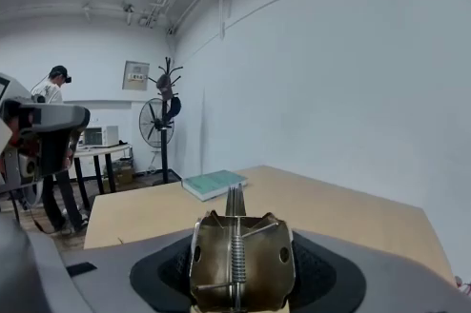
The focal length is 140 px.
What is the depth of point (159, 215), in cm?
38.6
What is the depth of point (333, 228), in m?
0.367
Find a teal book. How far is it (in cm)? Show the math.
Location: (214, 184)
Edges: (188, 191), (245, 178)
Span in pixels = sqrt((245 - 188)**2 + (191 - 178)**2) = 58 px
Actual span ~ 25.8 cm
Distance from the camera = focal length * actual span / span in pixels = 140 * 25.8 / 58 = 62.3 cm
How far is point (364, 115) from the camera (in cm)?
60.6
